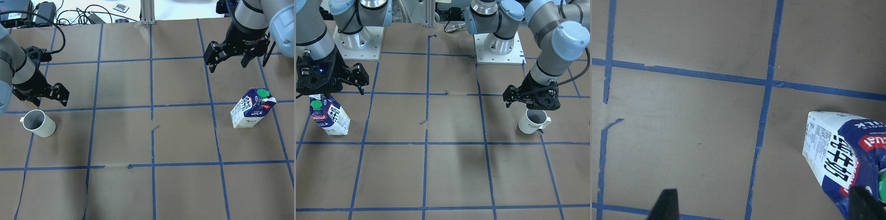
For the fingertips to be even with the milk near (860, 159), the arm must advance 11.4 cm.
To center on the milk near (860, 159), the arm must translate right.
